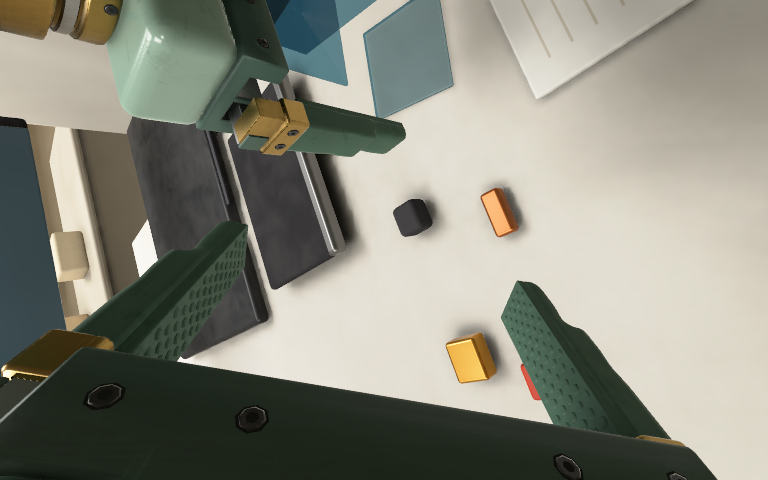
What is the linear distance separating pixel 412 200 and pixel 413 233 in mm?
29

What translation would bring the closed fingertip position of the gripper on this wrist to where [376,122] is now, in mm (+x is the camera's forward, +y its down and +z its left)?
(43, -77, 3)

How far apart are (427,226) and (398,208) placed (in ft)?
0.098

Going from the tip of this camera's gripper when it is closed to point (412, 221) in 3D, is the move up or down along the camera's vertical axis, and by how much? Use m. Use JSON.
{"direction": "up", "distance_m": 0.030}

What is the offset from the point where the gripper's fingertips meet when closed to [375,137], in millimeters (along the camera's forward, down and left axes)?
(38, -67, 4)

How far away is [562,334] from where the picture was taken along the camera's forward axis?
0.121 m

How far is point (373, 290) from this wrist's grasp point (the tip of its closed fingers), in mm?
233

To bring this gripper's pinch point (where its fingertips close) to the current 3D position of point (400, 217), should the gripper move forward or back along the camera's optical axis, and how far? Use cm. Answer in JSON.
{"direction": "forward", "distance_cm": 16.8}

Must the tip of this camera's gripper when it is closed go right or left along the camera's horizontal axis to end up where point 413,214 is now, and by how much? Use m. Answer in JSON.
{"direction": "right", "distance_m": 0.026}

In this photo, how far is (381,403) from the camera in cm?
6.2

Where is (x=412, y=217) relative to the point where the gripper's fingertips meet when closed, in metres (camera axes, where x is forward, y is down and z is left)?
(0.160, -0.033, -0.025)

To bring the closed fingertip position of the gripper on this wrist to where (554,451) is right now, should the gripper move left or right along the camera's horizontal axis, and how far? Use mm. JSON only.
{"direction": "right", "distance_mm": 29}

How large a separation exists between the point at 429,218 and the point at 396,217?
0.095 feet

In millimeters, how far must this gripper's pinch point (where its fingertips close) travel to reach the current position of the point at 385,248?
213

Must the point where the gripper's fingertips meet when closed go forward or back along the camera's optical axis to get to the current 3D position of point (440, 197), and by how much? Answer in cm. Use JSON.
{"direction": "forward", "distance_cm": 16.5}

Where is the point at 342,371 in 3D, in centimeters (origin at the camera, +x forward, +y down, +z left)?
(42.8, 15.4, 4.8)

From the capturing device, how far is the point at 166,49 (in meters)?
0.115

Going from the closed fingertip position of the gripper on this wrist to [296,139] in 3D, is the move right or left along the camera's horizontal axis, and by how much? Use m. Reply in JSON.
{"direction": "left", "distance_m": 0.038}

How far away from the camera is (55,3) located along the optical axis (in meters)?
0.114

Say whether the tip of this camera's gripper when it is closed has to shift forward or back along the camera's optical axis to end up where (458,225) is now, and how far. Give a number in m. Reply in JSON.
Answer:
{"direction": "forward", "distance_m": 0.156}
